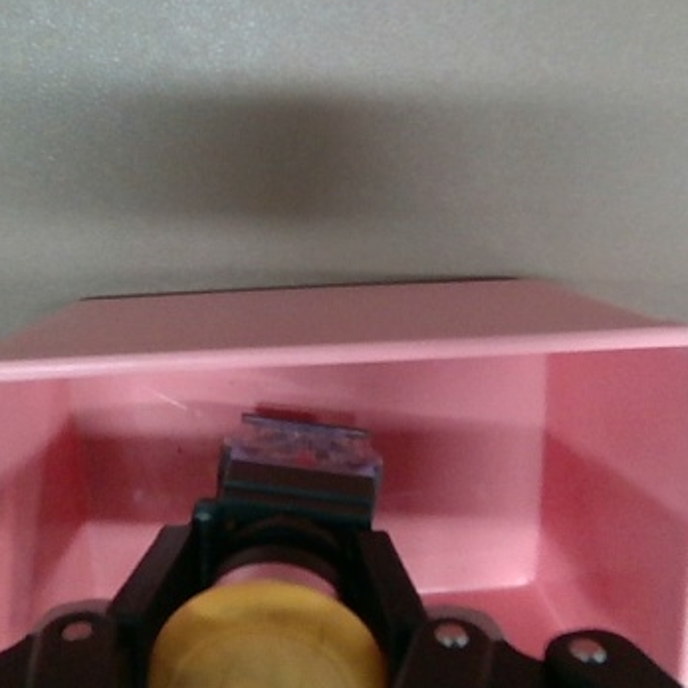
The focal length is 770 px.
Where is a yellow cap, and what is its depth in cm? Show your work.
Pixel: (268, 673)
Edges: (149, 674), (383, 674)
Apparent span = 383 - 149 = 234 px
Real span ≈ 3.6 cm
Depth = focal length · real span / apparent span = 770 · 3.6 / 234 = 11.8 cm
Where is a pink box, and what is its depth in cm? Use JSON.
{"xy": [546, 421], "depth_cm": 21.3}
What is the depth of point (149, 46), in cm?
18.4
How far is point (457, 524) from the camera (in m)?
0.219
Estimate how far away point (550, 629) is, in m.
0.210
